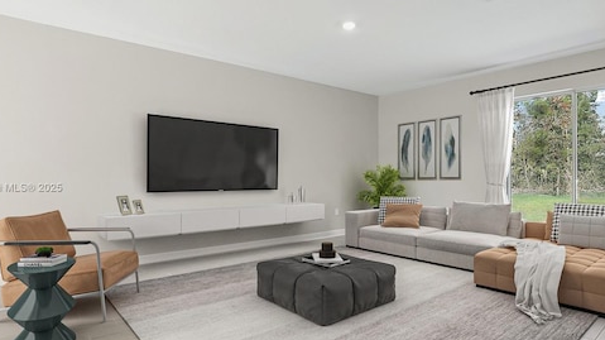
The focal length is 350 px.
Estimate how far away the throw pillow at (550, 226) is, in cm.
393.0
